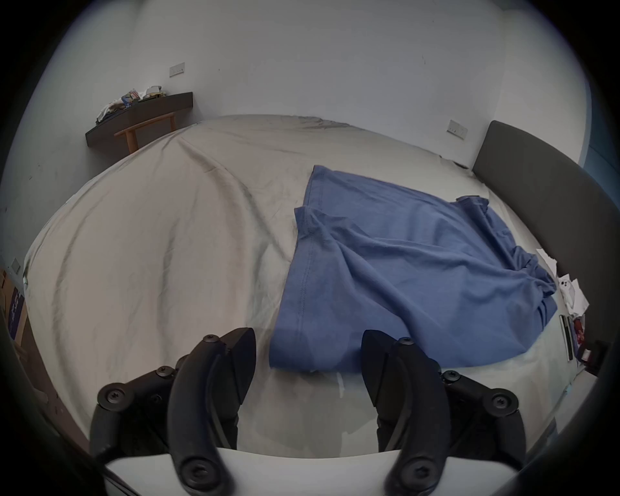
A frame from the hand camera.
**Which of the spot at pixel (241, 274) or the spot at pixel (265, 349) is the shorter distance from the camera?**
I'd say the spot at pixel (265, 349).

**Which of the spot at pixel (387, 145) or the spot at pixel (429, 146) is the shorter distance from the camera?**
I'd say the spot at pixel (387, 145).

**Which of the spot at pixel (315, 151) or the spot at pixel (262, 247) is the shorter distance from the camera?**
I'd say the spot at pixel (262, 247).

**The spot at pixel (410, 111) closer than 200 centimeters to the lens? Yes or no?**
Yes.

